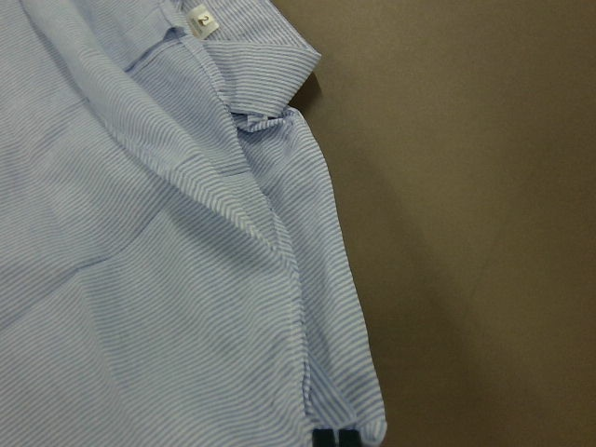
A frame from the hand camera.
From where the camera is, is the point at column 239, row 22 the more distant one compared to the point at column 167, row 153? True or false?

True.

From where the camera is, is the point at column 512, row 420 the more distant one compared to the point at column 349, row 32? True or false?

False.

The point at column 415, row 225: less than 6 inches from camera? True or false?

False.

